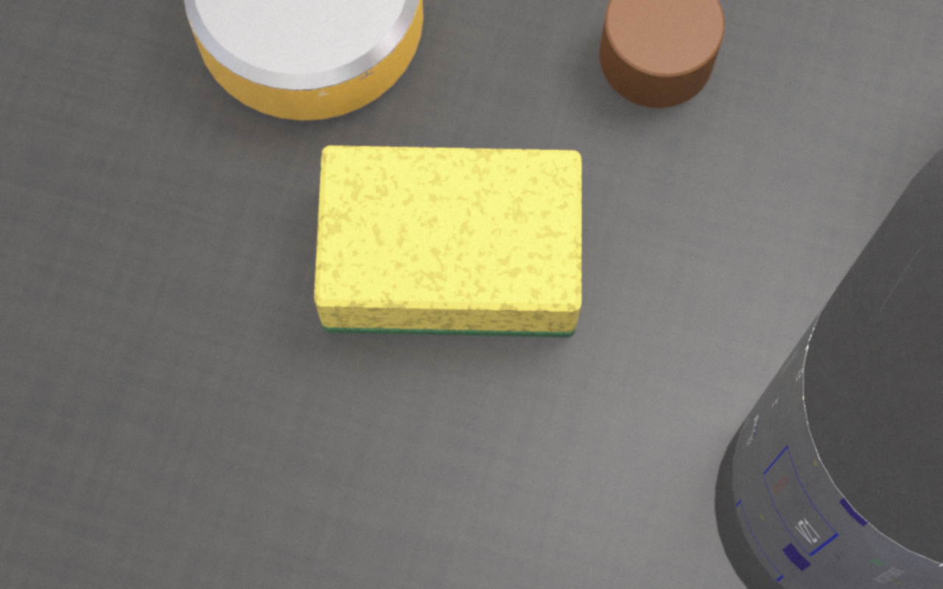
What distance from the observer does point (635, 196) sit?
23.23 inches

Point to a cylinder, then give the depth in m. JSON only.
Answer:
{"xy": [660, 48], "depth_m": 0.576}

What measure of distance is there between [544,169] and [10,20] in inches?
8.42

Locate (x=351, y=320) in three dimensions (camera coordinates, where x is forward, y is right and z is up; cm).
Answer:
(55.8, -4.1, -0.9)

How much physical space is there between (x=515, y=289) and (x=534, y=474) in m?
0.066

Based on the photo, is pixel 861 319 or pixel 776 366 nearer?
pixel 861 319

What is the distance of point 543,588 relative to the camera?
54.7cm

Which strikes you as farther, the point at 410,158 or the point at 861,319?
the point at 410,158

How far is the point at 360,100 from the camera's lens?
23.21 inches

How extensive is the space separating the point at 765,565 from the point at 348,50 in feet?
0.738

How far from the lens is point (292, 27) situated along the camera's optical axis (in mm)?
572

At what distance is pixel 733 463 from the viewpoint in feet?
1.699

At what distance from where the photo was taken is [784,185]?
591 mm

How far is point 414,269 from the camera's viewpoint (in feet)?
1.788

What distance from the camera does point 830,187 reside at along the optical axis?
59.1 cm

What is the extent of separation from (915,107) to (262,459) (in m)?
0.270

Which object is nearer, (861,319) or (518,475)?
(861,319)

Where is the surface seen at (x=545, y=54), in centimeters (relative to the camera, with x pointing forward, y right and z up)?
(60.7, 2.8, 9.0)
